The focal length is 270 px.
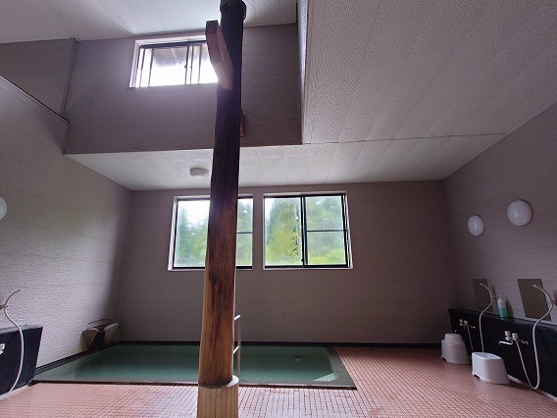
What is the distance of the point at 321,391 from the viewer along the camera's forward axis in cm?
221

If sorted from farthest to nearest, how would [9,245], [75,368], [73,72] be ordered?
[73,72] → [75,368] → [9,245]

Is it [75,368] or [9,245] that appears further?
[75,368]

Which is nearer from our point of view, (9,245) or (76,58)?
(9,245)

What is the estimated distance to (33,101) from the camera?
2605 mm

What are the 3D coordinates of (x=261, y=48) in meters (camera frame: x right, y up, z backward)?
(-0.21, 1.95, -3.31)

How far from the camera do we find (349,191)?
4052 mm

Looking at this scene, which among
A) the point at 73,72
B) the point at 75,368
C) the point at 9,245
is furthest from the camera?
the point at 73,72

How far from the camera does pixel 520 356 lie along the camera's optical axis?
7.64 ft

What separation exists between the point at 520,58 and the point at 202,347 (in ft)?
8.75

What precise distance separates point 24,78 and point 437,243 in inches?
225

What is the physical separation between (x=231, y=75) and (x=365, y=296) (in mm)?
3162

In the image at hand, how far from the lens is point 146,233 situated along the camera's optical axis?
4.08 meters

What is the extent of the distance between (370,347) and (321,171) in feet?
7.75

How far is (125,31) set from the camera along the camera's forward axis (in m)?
3.40

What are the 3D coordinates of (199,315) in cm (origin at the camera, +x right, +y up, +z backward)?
(-110, -149, -377)

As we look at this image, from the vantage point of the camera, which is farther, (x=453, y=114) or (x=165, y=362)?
(x=165, y=362)

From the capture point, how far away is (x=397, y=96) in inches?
83.8

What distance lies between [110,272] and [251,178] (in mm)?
2352

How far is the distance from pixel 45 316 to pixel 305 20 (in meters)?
3.47

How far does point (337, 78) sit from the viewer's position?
1933mm

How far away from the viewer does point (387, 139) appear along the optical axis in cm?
279

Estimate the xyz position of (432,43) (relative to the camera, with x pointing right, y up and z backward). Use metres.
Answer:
(0.92, 0.99, -1.65)
